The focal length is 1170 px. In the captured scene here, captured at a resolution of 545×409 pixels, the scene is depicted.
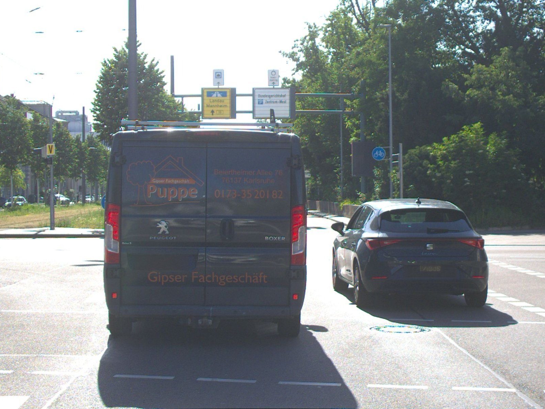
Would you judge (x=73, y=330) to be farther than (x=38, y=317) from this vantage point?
No

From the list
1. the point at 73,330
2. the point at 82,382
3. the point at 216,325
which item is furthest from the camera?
the point at 73,330

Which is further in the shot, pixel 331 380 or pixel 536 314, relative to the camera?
pixel 536 314

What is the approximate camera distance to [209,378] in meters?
9.85

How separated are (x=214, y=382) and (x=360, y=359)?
75.5 inches

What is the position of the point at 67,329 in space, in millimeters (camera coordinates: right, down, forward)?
(-2293, 1387, 13018)

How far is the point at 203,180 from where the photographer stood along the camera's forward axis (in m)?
11.3

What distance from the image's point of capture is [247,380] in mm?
9748

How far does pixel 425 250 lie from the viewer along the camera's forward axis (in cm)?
1469

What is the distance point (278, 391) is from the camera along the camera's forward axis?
9.30m

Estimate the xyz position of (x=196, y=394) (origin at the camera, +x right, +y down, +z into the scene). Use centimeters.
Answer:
(-59, 147, 907)

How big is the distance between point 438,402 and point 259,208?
3185mm

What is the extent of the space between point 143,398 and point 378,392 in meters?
1.87

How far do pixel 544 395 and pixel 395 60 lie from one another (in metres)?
52.7

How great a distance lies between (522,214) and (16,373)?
3819 cm

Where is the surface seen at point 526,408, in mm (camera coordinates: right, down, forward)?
(1904, 1513, 8761)

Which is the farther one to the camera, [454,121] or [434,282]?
[454,121]

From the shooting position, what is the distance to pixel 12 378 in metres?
9.72

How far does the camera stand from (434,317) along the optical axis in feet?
47.7

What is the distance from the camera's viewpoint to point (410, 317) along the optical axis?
47.9 feet

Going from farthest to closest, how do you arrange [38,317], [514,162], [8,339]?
[514,162]
[38,317]
[8,339]

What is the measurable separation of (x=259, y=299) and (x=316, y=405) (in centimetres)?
259

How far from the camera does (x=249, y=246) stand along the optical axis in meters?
11.3
